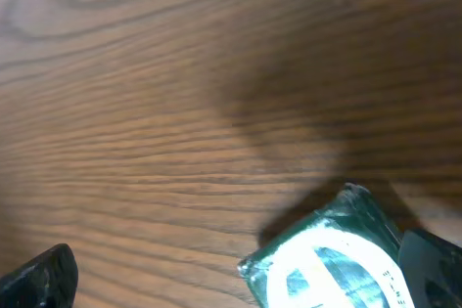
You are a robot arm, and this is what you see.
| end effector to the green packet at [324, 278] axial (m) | 0.018 |
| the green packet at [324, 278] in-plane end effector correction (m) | right by 0.037 / down by 0.025 |
